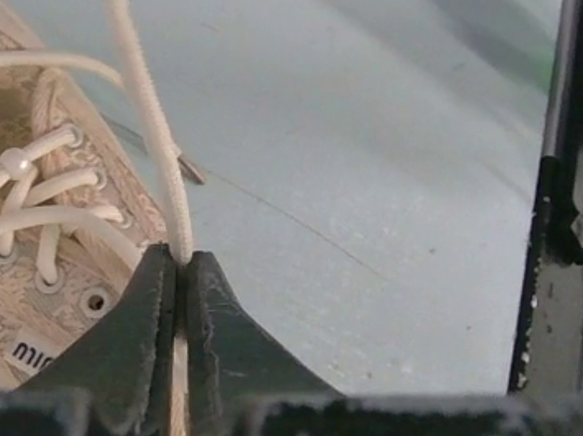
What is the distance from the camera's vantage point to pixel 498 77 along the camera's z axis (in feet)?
1.491

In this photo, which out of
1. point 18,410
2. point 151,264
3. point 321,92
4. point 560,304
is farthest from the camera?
point 560,304

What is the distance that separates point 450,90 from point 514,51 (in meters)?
0.076

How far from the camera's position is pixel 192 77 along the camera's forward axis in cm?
31.4

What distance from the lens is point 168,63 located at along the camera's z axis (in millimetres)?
307

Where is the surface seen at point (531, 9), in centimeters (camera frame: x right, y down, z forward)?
(15.9, -14.1, 49.2)

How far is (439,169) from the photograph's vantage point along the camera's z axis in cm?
40.4

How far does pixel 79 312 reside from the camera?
199 millimetres

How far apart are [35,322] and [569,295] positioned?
0.345 meters

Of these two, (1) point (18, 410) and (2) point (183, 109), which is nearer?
(1) point (18, 410)

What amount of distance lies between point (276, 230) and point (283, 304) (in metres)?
0.033

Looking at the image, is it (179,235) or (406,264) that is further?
(406,264)

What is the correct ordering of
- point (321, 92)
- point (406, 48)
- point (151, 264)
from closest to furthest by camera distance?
1. point (151, 264)
2. point (321, 92)
3. point (406, 48)

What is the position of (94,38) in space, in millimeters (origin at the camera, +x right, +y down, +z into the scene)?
(-83, -76, 287)

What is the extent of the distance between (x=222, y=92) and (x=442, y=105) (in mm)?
150

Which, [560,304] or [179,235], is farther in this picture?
[560,304]

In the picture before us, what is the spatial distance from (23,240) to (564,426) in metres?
0.190

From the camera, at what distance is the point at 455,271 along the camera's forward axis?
396mm

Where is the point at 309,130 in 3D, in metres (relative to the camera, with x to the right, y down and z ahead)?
(0.008, -0.044, 0.351)

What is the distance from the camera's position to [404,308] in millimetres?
367

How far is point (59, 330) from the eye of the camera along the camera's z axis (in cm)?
19.7

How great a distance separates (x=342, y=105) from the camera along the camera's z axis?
0.368 metres

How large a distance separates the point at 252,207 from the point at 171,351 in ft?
0.760
